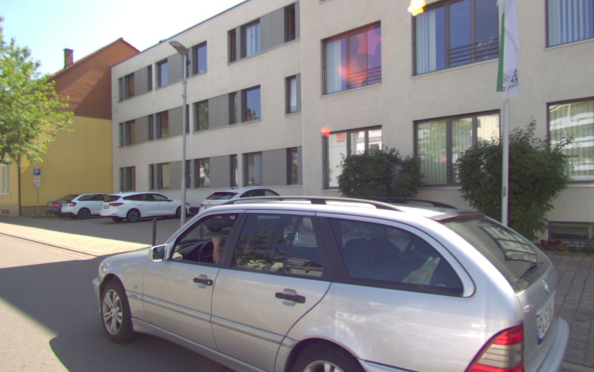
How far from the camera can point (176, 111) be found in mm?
23821

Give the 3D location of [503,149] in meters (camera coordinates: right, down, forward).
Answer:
(4.40, -0.76, 8.24)

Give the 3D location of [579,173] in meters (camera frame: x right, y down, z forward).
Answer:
(6.72, -0.28, 9.21)

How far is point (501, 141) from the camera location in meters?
8.51

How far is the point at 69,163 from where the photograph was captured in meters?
27.1

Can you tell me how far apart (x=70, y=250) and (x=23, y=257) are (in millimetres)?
1263

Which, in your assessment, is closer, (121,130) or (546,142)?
(546,142)

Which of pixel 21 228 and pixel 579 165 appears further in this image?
pixel 21 228

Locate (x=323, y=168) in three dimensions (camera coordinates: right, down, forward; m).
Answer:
(0.94, -0.60, 13.61)

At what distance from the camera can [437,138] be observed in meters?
11.5

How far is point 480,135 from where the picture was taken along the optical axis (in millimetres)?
10680

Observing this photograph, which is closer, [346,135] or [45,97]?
[346,135]

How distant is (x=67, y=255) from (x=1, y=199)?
76.9ft

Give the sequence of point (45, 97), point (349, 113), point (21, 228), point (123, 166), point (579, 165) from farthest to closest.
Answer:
point (123, 166)
point (45, 97)
point (21, 228)
point (349, 113)
point (579, 165)

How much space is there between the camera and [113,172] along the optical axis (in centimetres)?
2909

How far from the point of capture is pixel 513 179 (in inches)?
325

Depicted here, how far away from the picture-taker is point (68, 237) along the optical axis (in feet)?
43.7

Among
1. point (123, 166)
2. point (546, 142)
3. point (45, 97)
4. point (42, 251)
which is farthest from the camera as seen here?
point (123, 166)

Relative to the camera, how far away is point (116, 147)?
94.7 feet

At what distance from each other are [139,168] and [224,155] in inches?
357

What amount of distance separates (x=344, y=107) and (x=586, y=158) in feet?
22.1

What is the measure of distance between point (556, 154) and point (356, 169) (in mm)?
4479

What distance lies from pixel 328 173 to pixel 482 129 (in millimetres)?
5194
